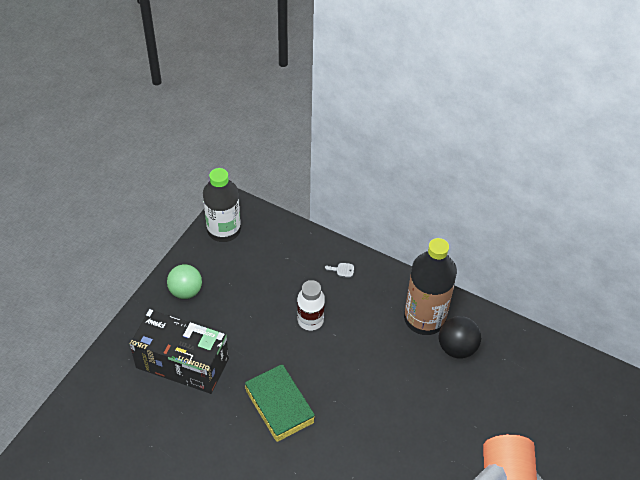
nearer to lens (the spot at (476,282) / the key near (342,270)): the key near (342,270)
nearer to lens (the ball near (184,281) / the spot at (460,267)): the ball near (184,281)
real distance the box near (180,351) to the ball near (184,281): 0.15 meters
distance camera to the box near (180,351): 1.44 meters
